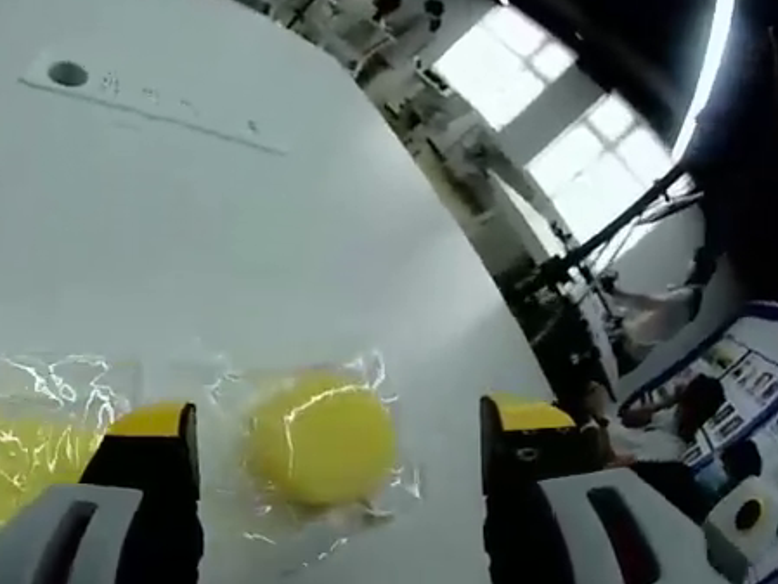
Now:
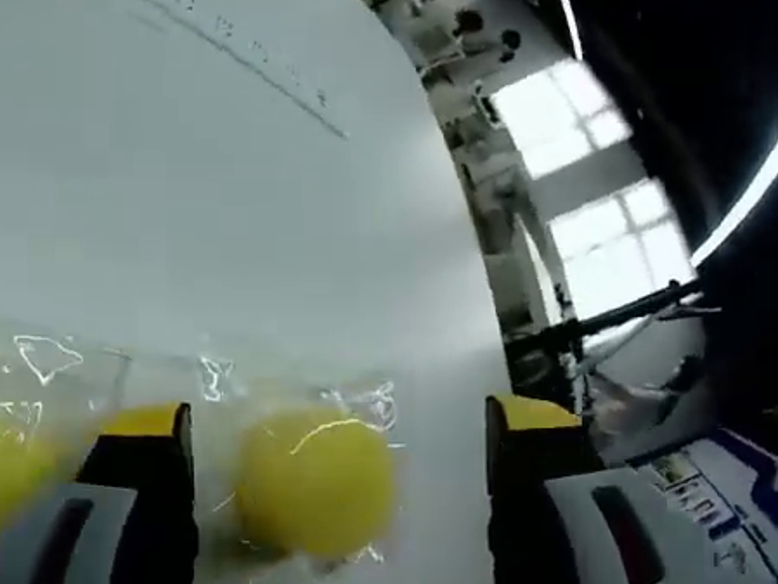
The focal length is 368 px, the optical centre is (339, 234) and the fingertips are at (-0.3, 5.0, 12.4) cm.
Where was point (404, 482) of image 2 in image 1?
[401, 431]
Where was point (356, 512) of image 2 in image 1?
[359, 468]
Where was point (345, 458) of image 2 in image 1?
[343, 421]
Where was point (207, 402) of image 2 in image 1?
[213, 394]
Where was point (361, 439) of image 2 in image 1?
[356, 403]
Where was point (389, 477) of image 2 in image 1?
[387, 432]
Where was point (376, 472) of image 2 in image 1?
[374, 430]
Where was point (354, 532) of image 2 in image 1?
[360, 487]
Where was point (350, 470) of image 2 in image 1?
[349, 432]
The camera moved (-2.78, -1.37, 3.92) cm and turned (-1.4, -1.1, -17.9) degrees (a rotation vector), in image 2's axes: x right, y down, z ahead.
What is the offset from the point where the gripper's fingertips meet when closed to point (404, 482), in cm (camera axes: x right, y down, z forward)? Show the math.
In image 1: (401, 431)
Lens distortion: too large to triangulate
Depth by eye ≈ 23.5 cm
Right of the camera ≈ 5.0 cm
Down from the camera ≈ 19.3 cm
Offset = (right, down, depth) - fingertips = (5.0, 19.3, 23.5) - (-0.3, 5.0, 12.4) = (5.3, 14.3, 11.1) cm
Would closing now pinch that exact spot? no
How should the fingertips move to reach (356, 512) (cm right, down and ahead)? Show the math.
In image 1: (359, 468)
Lens distortion: too large to triangulate
Depth by eye ≈ 13.6 cm
Right of the camera ≈ 0.8 cm
Down from the camera ≈ 13.0 cm
Offset = (right, down, depth) - fingertips = (0.8, 13.0, 13.6) - (-0.3, 5.0, 12.4) = (1.1, 8.0, 1.2) cm
Would closing now pinch that exact spot? no
